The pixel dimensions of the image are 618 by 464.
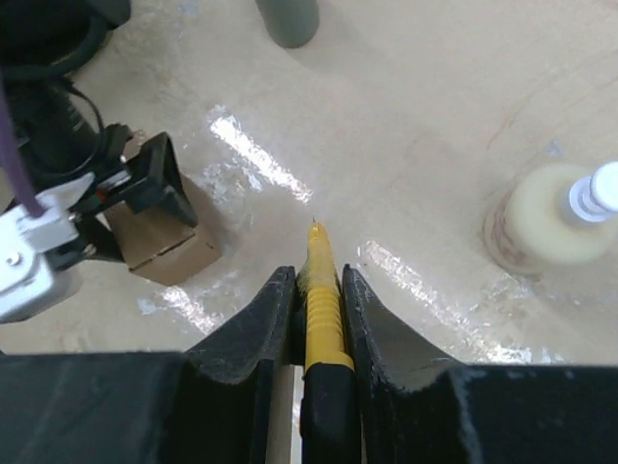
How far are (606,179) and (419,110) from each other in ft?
0.80

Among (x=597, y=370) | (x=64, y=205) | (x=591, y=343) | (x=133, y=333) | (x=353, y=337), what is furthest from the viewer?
(x=133, y=333)

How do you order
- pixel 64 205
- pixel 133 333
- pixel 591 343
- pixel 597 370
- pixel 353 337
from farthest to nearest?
pixel 133 333 > pixel 591 343 > pixel 64 205 > pixel 353 337 > pixel 597 370

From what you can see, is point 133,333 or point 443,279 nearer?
point 443,279

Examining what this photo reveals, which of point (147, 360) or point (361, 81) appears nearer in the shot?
point (147, 360)

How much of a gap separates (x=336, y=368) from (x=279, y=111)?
1.439 feet

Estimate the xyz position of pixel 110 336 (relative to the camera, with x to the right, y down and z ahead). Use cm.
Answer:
(-20.6, 10.8, 48.7)

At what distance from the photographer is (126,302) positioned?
48.9 cm

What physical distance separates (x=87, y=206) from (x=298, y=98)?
285 mm

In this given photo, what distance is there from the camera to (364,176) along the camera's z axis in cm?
46.9

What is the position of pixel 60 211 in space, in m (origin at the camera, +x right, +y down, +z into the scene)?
(-0.120, -0.010, 0.226)

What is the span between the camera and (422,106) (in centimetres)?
47.0

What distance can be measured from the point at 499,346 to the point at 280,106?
325 millimetres

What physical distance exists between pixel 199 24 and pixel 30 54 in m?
0.33

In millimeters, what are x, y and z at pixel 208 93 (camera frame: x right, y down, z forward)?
(-111, -153, 512)

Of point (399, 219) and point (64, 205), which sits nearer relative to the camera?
point (64, 205)

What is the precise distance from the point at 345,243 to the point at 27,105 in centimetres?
29.3

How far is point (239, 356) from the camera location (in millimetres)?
79

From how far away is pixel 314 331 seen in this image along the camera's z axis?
0.322 feet

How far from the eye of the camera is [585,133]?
1.443 ft

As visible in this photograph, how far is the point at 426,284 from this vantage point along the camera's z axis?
0.44 meters

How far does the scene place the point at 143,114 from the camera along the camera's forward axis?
20.50 inches

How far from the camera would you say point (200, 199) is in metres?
0.49
